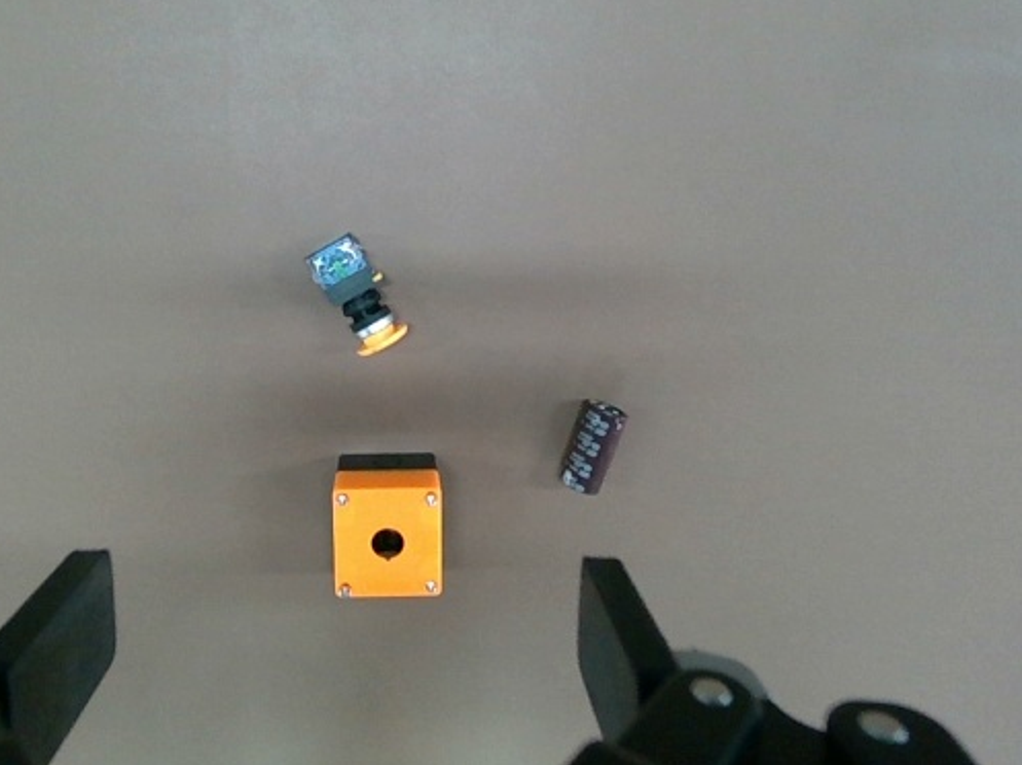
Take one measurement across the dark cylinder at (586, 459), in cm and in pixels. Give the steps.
Physical span ≈ 6.6 cm
Opposite edges: (575, 491), (606, 404)
Apparent span = sqrt((606 - 575)^2 + (491 - 404)^2) = 92 px
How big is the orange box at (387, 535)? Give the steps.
Physical span ≈ 9.6 cm
Opposite edges: (387, 455), (387, 597)
Apparent span = 597 - 455 = 142 px
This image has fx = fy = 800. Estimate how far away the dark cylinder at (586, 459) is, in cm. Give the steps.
Distance = focal length * physical span / apparent span = 800 * 6.6 / 92 = 57.4 cm
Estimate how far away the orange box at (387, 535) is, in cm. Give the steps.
Distance = focal length * physical span / apparent span = 800 * 9.6 / 142 = 54.1 cm
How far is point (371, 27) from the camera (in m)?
0.529
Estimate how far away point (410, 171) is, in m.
0.546
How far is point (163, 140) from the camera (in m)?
0.539
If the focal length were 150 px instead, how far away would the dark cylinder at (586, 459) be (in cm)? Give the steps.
Distance = focal length * physical span / apparent span = 150 * 6.6 / 92 = 10.8 cm
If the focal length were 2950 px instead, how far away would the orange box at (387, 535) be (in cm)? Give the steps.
Distance = focal length * physical span / apparent span = 2950 * 9.6 / 142 = 199.4 cm
